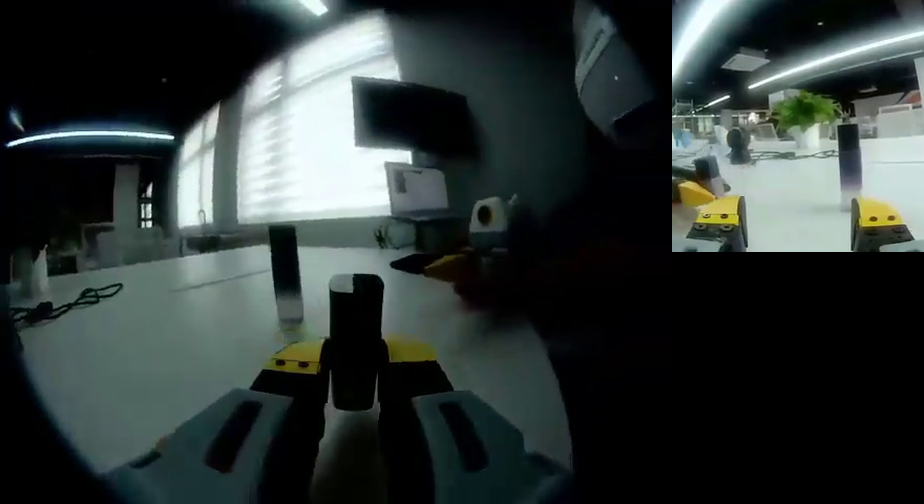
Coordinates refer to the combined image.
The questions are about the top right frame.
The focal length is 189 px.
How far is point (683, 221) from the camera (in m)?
0.185
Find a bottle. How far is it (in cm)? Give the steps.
Location: (850, 161)
Edge pixels: (838, 166), (861, 165)
Apparent span = √((861 − 838)² + (166 − 165)²) = 23 px
Physical span ≈ 2.9 cm
Distance = focal length × physical span / apparent span = 189 × 2.9 / 23 = 23.8 cm
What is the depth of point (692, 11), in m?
2.133
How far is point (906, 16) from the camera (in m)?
2.785
